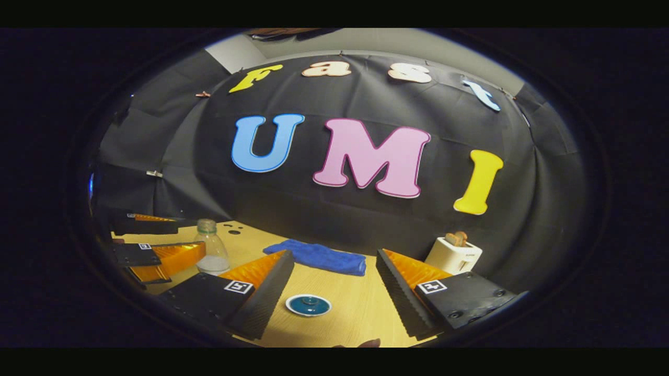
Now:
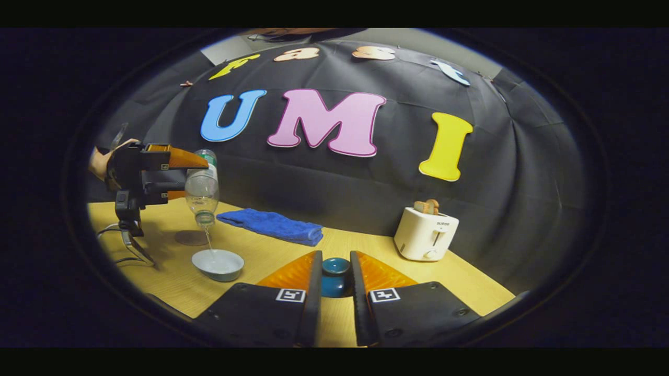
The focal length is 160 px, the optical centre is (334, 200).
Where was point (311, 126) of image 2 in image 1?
[359, 164]
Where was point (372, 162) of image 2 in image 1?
[414, 201]
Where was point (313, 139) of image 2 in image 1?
[361, 179]
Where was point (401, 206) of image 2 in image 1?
[433, 236]
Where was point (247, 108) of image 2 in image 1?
[285, 136]
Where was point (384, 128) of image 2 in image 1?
[427, 168]
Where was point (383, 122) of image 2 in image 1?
[427, 162]
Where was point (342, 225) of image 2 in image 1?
hidden
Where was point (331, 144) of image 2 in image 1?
[379, 185]
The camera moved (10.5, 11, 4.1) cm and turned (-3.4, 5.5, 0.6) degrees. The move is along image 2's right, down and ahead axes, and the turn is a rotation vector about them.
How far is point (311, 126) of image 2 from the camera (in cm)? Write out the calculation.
Same point in image 1: (359, 164)
Lens distortion: too large to triangulate
Depth by eye ≈ 45.3 cm
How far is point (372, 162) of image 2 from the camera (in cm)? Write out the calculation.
Same point in image 1: (414, 201)
Lens distortion: too large to triangulate
Depth by eye ≈ 48.1 cm
